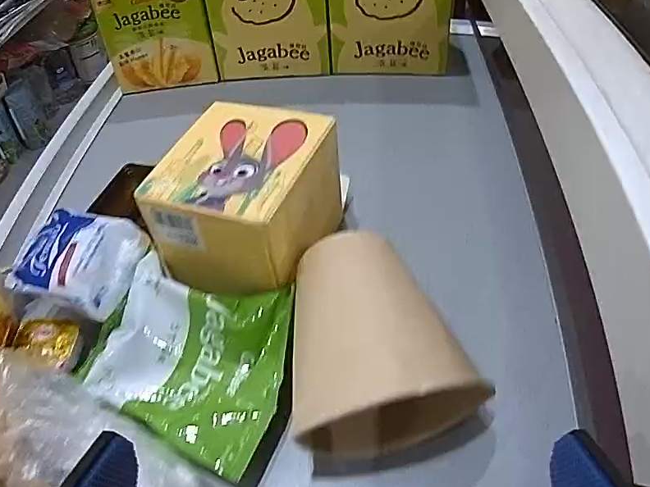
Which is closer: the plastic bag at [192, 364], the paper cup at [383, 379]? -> the paper cup
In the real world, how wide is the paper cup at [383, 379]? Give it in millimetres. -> 72 mm
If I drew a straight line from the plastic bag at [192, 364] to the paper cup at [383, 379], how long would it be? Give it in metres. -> 0.105 m
